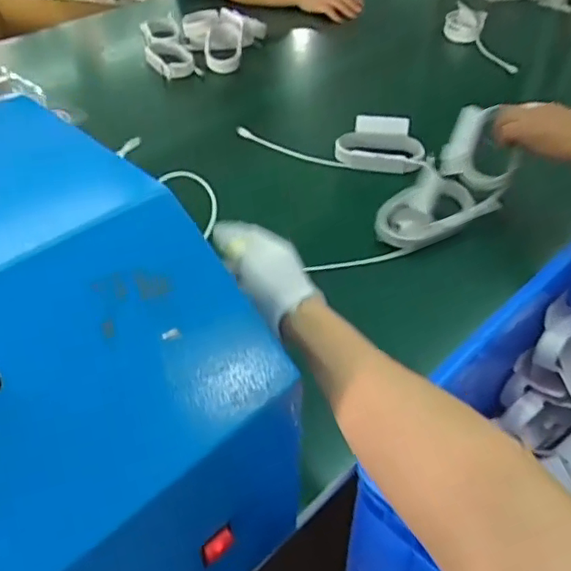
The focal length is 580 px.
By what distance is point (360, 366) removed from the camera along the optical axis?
1.383 feet

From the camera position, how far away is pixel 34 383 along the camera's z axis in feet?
0.933

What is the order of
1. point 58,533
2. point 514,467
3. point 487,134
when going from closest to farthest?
1. point 58,533
2. point 514,467
3. point 487,134

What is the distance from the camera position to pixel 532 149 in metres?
0.789

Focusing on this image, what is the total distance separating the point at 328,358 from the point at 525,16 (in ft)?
4.510

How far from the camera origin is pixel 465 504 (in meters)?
0.350

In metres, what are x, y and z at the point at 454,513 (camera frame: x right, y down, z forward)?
(0.102, 0.138, 0.352)

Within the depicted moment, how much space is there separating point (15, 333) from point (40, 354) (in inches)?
0.62

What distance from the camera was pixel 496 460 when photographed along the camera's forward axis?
35.1cm

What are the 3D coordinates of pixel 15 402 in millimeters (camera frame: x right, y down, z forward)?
(-131, 57, 279)

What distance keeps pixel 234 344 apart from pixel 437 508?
6.46 inches

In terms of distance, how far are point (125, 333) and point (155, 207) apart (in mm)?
75

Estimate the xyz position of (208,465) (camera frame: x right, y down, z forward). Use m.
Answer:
(-0.042, 0.099, 0.318)

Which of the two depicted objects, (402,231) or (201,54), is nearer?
(402,231)

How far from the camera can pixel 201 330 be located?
1.078 ft

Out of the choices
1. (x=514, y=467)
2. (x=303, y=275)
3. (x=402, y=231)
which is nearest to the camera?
(x=514, y=467)

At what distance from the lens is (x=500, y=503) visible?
33.8 cm

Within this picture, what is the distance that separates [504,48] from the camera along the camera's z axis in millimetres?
1552

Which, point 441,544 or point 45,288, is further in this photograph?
point 441,544

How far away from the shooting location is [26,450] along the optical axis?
0.277m

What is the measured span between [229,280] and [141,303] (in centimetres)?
5.3

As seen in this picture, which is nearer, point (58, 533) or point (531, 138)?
point (58, 533)

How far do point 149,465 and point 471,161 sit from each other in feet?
2.318
